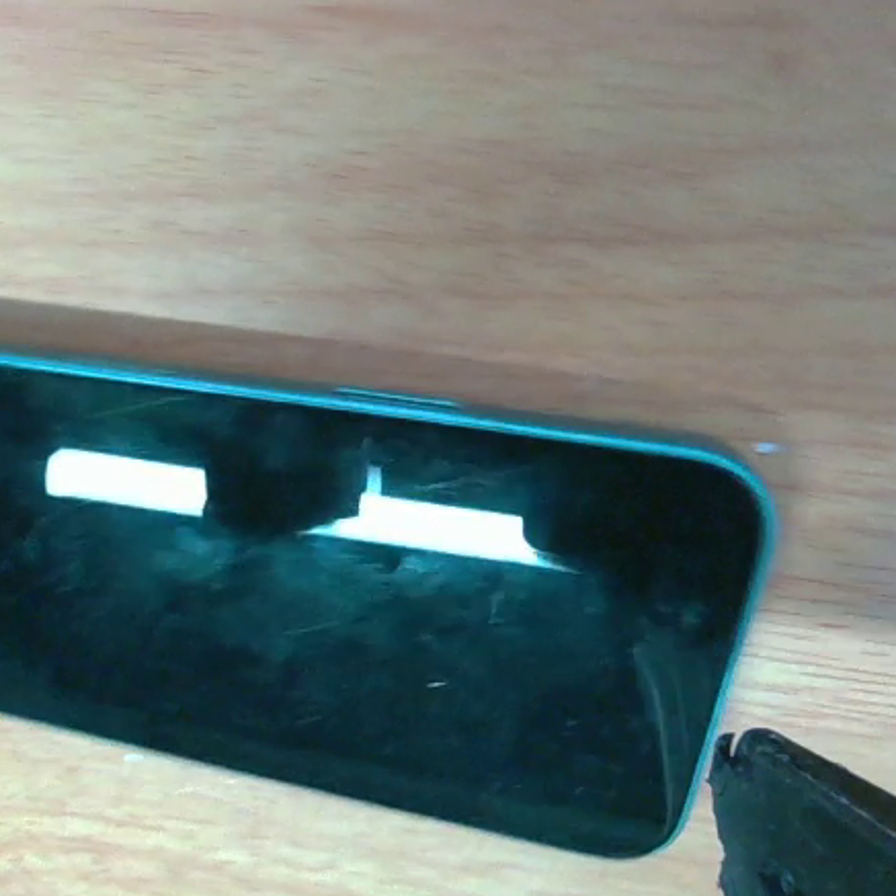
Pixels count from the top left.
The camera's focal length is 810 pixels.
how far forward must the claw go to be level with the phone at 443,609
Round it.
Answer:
I'd say 1 inch.
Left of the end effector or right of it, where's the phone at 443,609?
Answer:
Right, I think.
